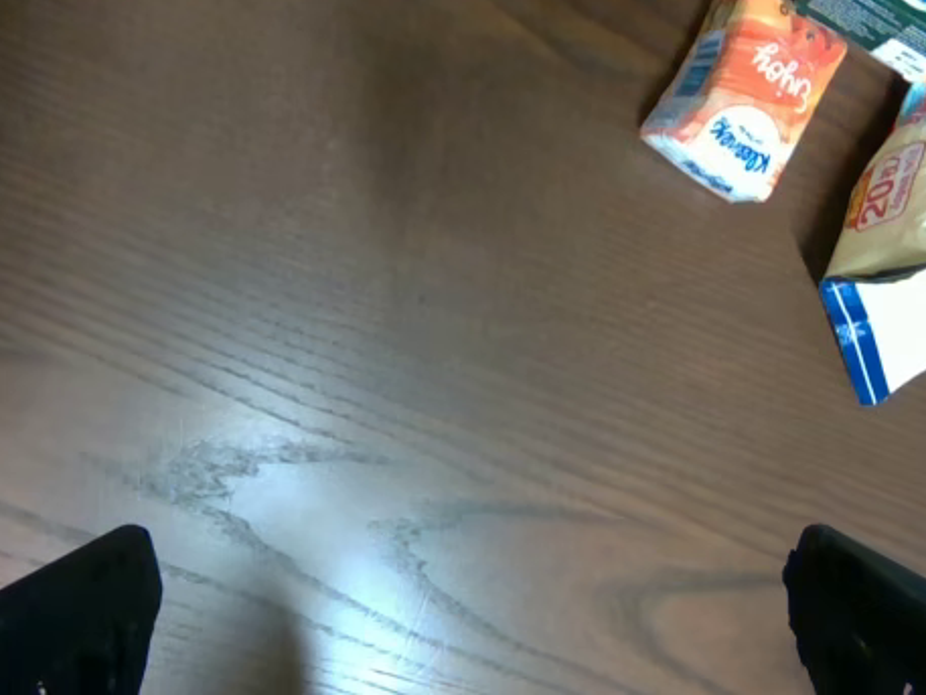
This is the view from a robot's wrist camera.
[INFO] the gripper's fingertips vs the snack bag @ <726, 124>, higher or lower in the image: lower
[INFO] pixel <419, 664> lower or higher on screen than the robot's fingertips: lower
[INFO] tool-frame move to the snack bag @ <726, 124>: 9.9 centimeters to the right, 3.4 centimeters up and 18.6 centimeters forward
